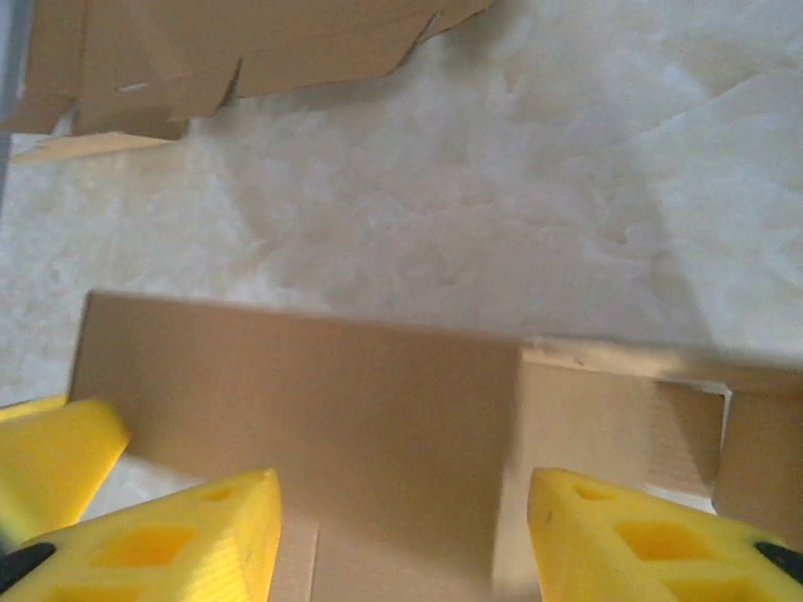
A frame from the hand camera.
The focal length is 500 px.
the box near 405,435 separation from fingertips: 1.5 cm
